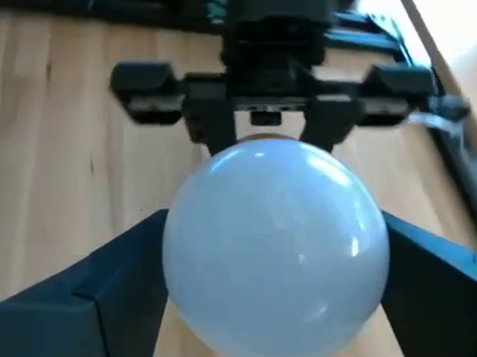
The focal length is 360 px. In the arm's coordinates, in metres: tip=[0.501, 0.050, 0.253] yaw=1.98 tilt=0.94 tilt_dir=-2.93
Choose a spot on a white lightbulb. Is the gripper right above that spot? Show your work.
White lightbulb: pixel (275, 245)
Spot straight below the gripper: (271, 224)
Gap right in the image ≈ -0.009 m
Gap up in the image ≈ -0.017 m
Image right, in the arm's axes = (cos(yaw), sin(yaw)) = (cos(1.98), sin(1.98)) = (-0.398, 0.917)
Image up, in the arm's axes = (-sin(yaw), cos(yaw)) = (-0.917, -0.398)
Move = gap right * image right + gap up * image up = -0.009 * (-0.398, 0.917) + (-0.017) * (-0.917, -0.398) = (0.019, -0.001) m
Target = tip + move = (0.501, 0.050) + (0.019, -0.001) = (0.520, 0.049) m
Length of the move = sqrt(0.019^2 + (-0.001)^2) = 0.019 m
Lined up (within 0.02 m)? 0.019 < 0.02, so yes
